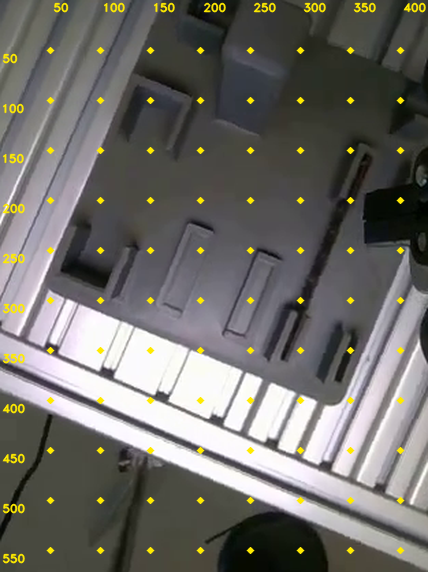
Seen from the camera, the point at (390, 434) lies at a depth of 36.4 cm.
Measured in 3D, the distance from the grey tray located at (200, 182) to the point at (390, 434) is 21.0 cm.
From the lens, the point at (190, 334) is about 34.8 cm away.
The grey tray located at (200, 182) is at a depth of 34.4 cm.
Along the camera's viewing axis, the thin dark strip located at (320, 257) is 34.6 cm out.
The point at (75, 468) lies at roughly 119.0 cm from the camera.
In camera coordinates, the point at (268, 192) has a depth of 34.5 cm.
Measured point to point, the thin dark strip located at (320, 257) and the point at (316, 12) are 16.1 cm apart.
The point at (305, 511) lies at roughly 36.3 cm from the camera.
